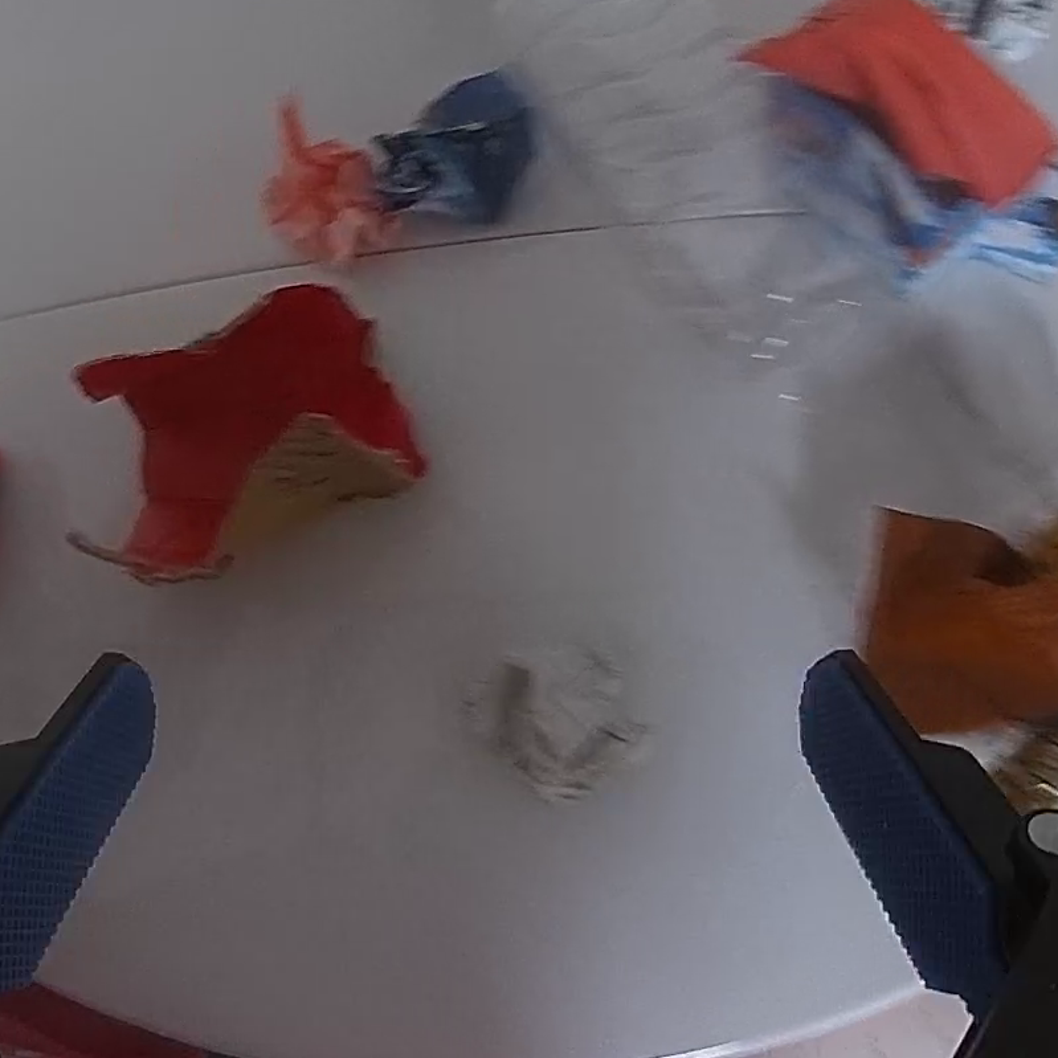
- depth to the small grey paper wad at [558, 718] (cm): 19.6
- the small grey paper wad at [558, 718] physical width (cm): 3.7
